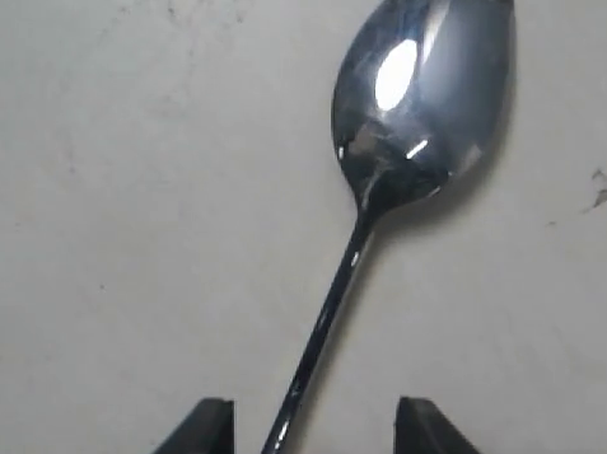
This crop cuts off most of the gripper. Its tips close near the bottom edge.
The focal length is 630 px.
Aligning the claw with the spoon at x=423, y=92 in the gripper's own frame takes 2.5cm to the right and 6.1cm up.
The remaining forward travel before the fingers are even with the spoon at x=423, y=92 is 5.1cm.
